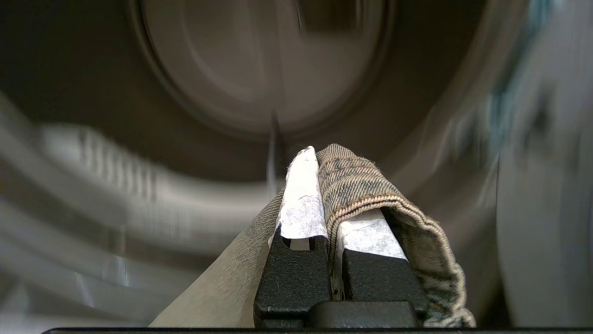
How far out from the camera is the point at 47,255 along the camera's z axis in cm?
27.3

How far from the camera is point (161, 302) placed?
30.0cm

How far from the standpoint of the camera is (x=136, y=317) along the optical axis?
0.29m
